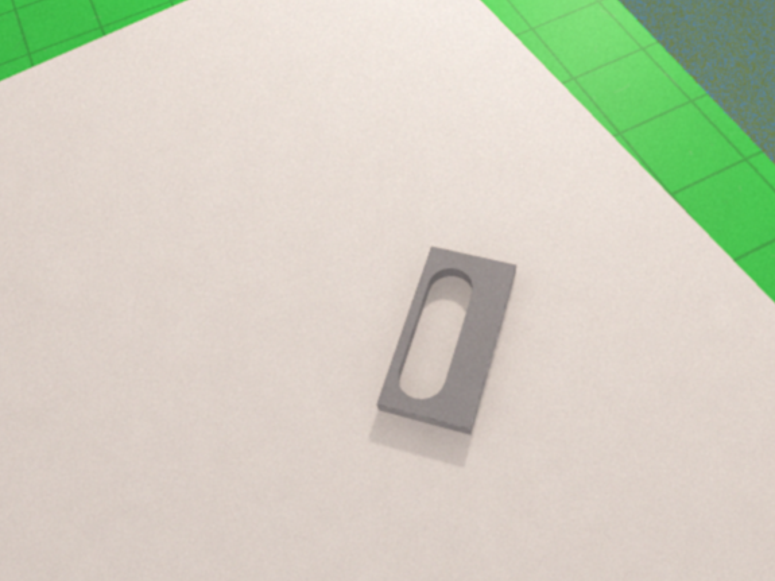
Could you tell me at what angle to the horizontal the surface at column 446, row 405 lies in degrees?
0
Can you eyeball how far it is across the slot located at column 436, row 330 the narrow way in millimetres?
26
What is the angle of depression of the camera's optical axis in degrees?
61
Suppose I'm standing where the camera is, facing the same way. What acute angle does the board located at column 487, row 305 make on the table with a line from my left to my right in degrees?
72
